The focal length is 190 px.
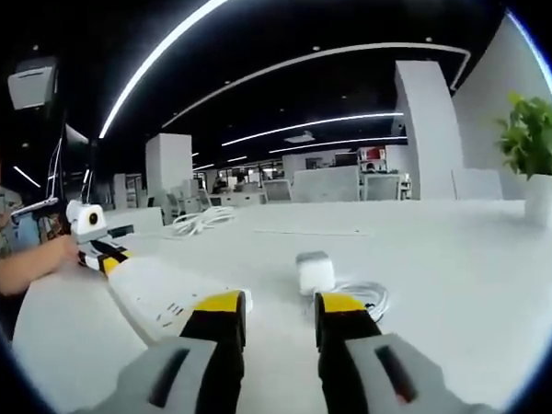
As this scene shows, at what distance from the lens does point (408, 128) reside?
7.074 feet

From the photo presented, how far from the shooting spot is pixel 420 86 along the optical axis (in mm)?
1601

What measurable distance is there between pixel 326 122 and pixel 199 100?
2.928 metres

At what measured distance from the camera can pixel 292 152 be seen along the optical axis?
181.56 inches

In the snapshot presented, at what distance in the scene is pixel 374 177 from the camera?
79.19 inches

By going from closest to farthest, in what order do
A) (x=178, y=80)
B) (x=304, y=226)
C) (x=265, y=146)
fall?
1. (x=304, y=226)
2. (x=178, y=80)
3. (x=265, y=146)

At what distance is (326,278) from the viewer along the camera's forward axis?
169 mm

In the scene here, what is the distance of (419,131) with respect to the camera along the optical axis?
5.846 feet

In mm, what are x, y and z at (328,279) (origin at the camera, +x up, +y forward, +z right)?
(-68, 169, 49)

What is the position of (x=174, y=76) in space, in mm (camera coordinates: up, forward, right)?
(2139, 2338, -1672)

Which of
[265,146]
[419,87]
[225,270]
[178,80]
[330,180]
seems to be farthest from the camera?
[265,146]

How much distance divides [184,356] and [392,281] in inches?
8.27

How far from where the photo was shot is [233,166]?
497.9 cm

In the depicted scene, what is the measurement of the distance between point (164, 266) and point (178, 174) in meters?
4.309

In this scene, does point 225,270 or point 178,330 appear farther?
point 225,270

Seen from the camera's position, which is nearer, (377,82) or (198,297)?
(198,297)

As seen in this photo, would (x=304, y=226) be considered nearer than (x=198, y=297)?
No

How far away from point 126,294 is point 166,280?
54 millimetres

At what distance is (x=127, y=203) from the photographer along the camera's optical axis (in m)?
4.645

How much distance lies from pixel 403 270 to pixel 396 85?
3202 mm

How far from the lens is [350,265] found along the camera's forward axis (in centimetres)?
23.9

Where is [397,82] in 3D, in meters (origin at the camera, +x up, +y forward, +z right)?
(1.834, 1.984, 1.757)

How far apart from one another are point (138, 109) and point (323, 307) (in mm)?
4613
